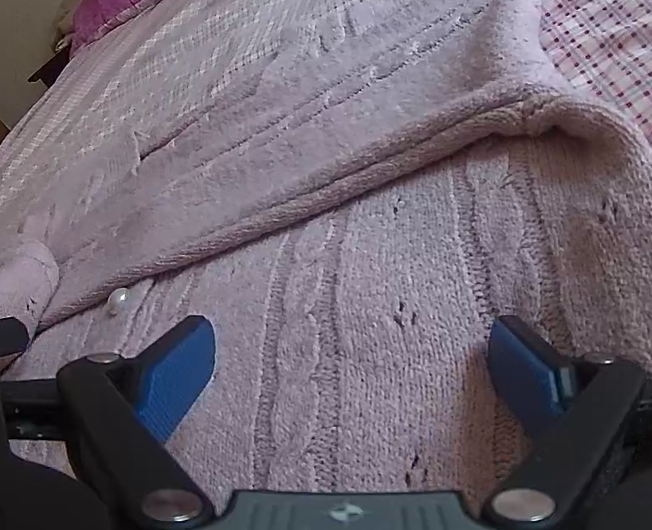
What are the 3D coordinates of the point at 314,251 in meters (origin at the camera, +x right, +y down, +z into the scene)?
(-0.004, -0.005, 0.220)

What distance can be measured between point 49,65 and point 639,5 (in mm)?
2230

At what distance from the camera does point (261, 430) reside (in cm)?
17.9

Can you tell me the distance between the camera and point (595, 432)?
0.234 ft

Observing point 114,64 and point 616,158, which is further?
point 114,64

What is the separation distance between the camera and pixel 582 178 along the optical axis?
160 mm

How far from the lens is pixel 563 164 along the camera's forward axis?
169mm

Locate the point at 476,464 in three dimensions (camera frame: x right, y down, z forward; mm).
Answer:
(35, 48, 132)

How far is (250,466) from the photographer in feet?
0.56

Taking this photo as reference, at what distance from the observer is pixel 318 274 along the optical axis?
210 millimetres

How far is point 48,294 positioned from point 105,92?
1.849 ft

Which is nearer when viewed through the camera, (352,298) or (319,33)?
(352,298)

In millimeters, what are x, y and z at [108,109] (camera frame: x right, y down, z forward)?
(-278, -191, 703)

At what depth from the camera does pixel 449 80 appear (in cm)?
23.4

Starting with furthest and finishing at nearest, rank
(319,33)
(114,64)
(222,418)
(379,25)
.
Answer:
(114,64) > (319,33) > (379,25) > (222,418)

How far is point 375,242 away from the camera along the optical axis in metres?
0.21

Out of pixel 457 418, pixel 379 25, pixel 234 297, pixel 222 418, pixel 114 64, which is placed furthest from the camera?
pixel 114 64

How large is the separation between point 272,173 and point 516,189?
0.13 m

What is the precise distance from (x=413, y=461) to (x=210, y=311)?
11.4cm

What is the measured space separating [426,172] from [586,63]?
0.240 feet

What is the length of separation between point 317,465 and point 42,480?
0.11 m

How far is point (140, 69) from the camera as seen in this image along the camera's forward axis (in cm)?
76.3

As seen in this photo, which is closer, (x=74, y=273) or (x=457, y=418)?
(x=457, y=418)
